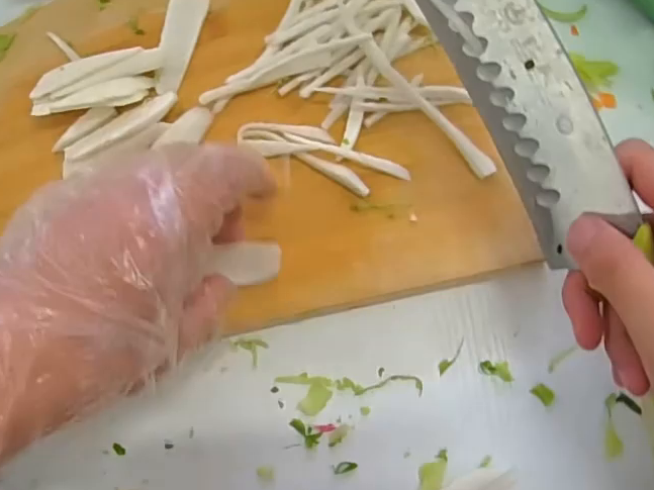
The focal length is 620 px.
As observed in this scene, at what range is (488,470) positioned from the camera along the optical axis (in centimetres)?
26.0

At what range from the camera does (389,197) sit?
27.8 centimetres

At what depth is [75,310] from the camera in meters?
0.185

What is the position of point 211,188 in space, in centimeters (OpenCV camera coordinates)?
(-4.0, -2.1, 21.8)

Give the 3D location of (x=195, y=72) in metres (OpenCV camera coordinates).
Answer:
(-0.063, -0.090, 0.306)

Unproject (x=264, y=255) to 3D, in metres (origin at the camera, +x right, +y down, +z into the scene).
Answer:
(-0.027, 0.004, 0.269)

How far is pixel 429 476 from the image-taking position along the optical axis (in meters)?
0.261

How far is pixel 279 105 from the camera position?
29.6 cm

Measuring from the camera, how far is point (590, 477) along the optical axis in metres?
0.254

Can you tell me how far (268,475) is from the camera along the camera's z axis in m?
0.269

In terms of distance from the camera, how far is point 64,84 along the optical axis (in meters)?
0.297

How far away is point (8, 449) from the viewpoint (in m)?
0.176
